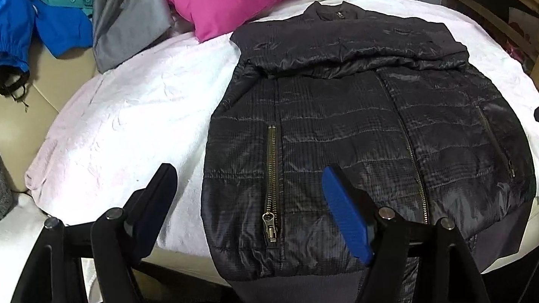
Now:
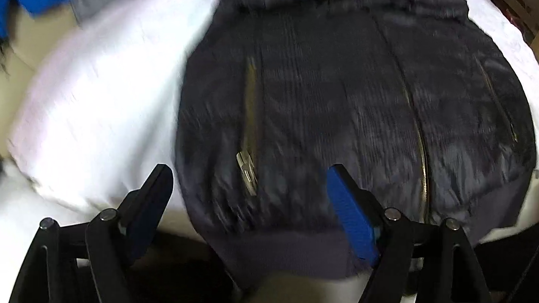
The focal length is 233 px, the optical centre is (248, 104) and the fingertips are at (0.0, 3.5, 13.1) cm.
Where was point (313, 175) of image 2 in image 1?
[327, 226]
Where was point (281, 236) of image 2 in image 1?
[298, 279]
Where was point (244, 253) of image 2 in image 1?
[264, 295]
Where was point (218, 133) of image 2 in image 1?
[243, 191]
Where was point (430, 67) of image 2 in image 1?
[432, 121]
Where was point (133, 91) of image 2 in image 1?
[159, 146]
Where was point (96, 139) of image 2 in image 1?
[122, 187]
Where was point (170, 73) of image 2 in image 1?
[195, 132]
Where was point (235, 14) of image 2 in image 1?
[254, 76]
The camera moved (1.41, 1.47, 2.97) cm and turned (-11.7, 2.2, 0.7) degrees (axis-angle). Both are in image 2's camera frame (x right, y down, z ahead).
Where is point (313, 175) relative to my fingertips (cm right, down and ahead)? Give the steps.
Same point in image 1: (327, 226)
Lens distortion: too large to triangulate
Estimated depth ≈ 18.0 cm
Right of the camera ≈ 5.4 cm
Down from the camera ≈ 5.8 cm
Offset = (right, down, depth) − fingertips = (5.4, 5.8, 18.0) − (0.0, 3.5, 13.1) = (5.4, 2.3, 4.9) cm
Would the fingertips close on that exact spot? no
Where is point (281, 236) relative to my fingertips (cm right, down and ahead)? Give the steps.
Same point in image 1: (298, 279)
Lens distortion: too large to triangulate
Estimated depth ≈ 17.1 cm
Right of the camera ≈ 2.8 cm
Down from the camera ≈ 11.0 cm
Offset = (right, down, depth) − fingertips = (2.8, 11.0, 17.1) − (0.0, 3.5, 13.1) = (2.8, 7.5, 4.0) cm
Would the fingertips close on that exact spot? no
